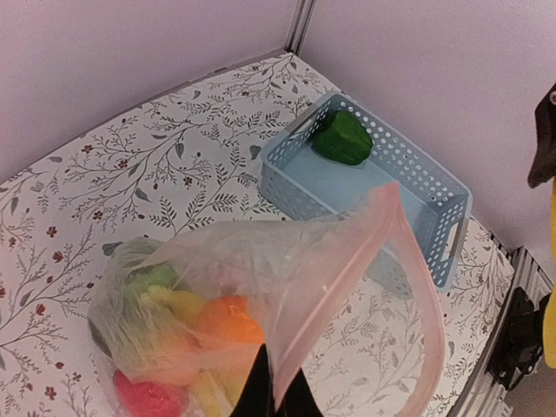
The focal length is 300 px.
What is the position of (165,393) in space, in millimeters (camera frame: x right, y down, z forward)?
(-95, 164, 210)

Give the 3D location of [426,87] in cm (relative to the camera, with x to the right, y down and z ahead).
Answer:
(30.2, -23.4, 50.5)

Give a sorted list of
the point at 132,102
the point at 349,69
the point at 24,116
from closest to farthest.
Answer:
the point at 24,116 → the point at 132,102 → the point at 349,69

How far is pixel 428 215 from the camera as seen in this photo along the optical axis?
0.471 meters

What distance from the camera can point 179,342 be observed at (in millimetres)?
219

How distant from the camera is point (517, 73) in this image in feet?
1.167

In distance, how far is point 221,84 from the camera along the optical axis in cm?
53.0

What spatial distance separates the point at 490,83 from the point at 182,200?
1.823ft

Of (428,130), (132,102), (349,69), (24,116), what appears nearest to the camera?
(24,116)

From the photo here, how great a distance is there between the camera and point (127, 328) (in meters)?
0.231

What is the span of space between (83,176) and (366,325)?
45.1 cm

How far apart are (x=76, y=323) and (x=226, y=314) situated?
0.212 meters

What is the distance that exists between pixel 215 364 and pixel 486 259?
515 millimetres

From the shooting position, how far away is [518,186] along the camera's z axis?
45.3 cm

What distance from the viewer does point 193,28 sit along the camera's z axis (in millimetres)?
444

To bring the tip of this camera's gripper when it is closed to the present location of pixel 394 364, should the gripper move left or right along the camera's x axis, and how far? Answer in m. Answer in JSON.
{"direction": "right", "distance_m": 0.159}

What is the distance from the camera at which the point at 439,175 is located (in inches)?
17.32

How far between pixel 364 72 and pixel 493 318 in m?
0.561

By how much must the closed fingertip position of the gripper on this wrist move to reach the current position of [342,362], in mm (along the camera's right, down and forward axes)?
(83, 144, 233)

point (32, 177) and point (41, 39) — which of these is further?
point (32, 177)

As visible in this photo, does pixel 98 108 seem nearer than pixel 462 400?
No

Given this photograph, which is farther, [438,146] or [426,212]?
[438,146]

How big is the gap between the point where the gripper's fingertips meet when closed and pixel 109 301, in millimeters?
240

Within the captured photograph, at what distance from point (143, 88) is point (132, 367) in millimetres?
447

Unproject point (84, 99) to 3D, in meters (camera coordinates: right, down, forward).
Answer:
(-0.306, -0.169, 0.388)

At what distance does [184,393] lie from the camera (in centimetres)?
21.6

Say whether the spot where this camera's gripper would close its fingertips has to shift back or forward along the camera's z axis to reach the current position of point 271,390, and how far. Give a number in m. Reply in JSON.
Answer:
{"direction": "back", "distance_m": 0.025}
